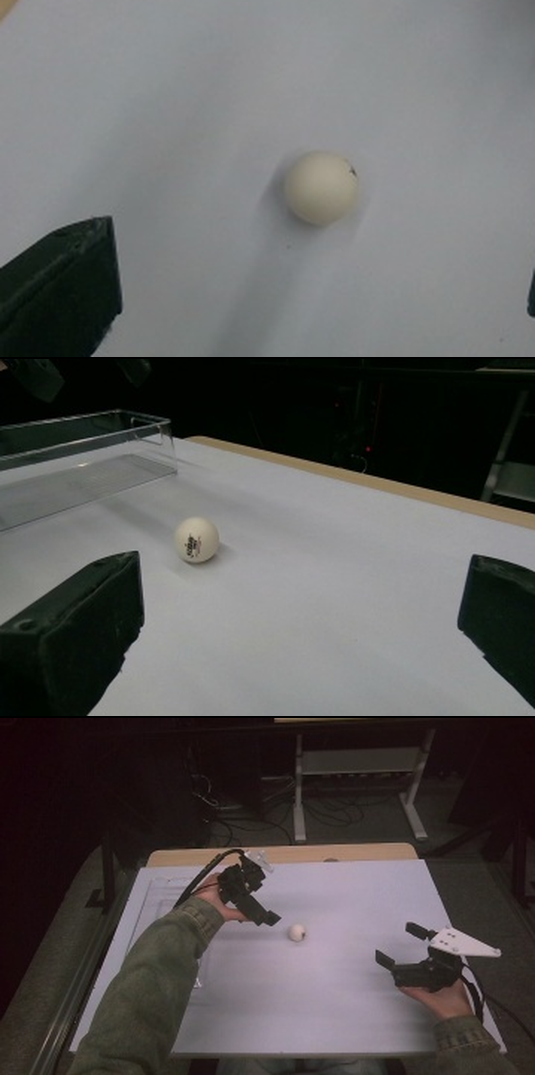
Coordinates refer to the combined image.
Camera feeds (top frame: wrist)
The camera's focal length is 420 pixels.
**Question:** Quick check: width of the ball @ (320, 187)? Give it in inches. Tell me briefly.
**Answer:** Approximately 1.7 inches.

**Question:** Let me know the depth of the ball @ (320, 187). Give it in inches. Tell me briefly.
**Answer:** Around 8.6 inches.

